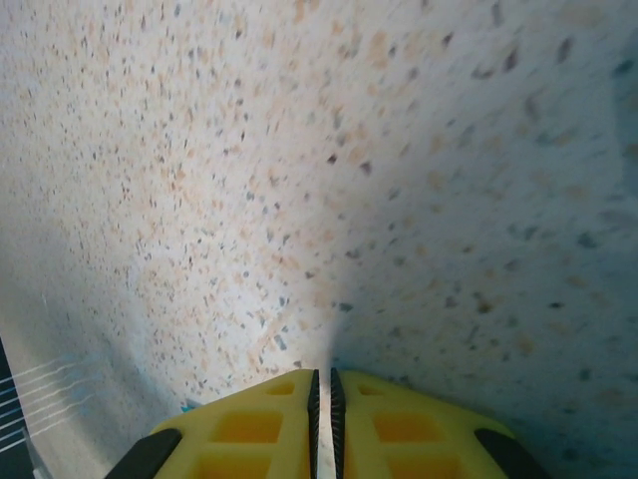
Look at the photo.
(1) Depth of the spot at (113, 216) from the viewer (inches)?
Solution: 6.5 inches.
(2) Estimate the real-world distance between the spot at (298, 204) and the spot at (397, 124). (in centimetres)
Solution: 3.0 centimetres.
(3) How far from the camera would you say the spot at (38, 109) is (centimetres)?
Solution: 20.2 centimetres.
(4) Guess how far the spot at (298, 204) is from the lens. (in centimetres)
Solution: 8.9 centimetres.
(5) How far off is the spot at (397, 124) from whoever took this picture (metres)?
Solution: 0.068 metres.
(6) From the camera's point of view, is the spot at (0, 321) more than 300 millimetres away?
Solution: Yep.
